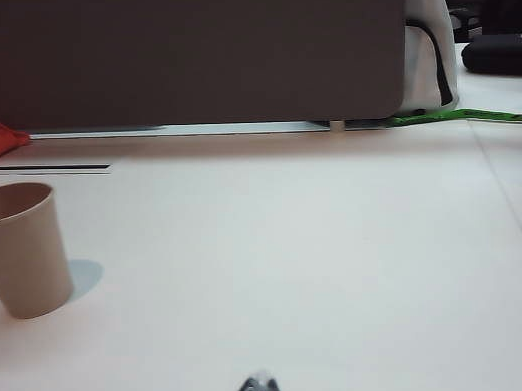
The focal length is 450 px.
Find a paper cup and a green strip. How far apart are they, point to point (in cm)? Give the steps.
Paper cup: at (20, 249), depth ≈ 34.2 cm
Green strip: at (468, 115), depth ≈ 70.9 cm
Gap in the image plane ≈ 49.7 cm
Depth gap = 70.9 - 34.2 = 36.7 cm
Straight-line distance = √(gap in the image plane² + depth gap²) = √(49.7² + 36.7²) = 61.8 cm
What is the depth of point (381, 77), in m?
0.654
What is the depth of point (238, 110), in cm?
70.9
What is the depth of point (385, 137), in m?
0.670
